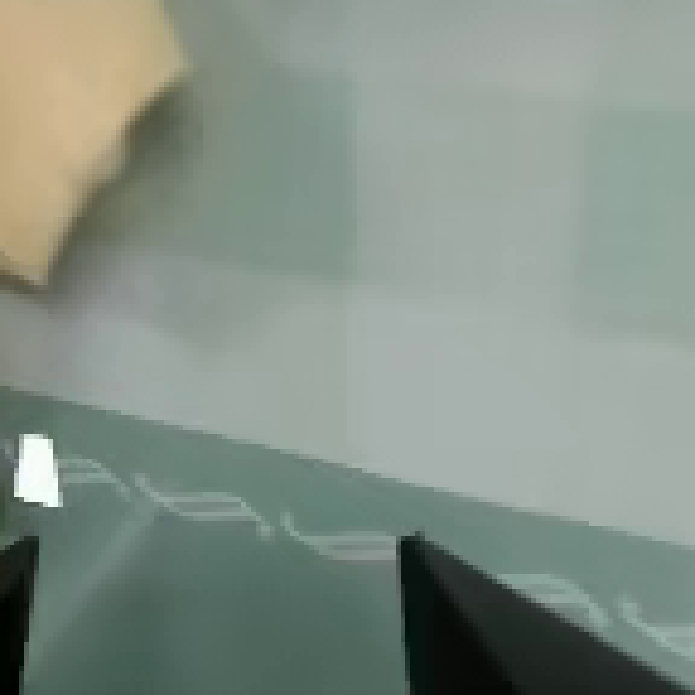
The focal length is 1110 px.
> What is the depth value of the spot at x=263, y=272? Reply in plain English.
From the lens, the spot at x=263, y=272 is about 8.9 inches away.
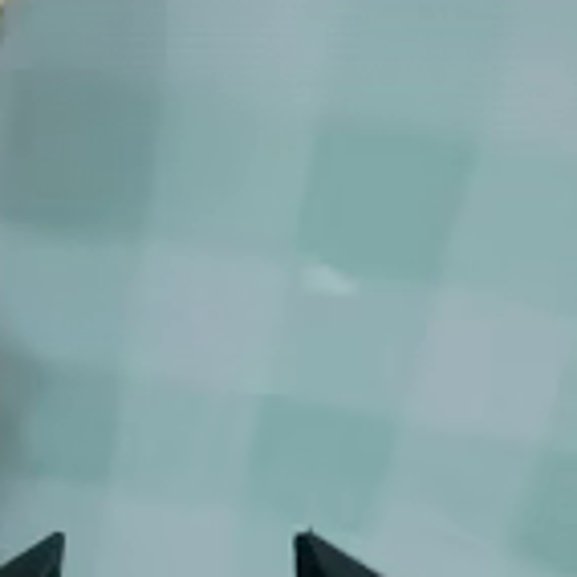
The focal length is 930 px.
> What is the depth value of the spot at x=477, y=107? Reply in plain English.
From the lens, the spot at x=477, y=107 is about 10.1 inches away.
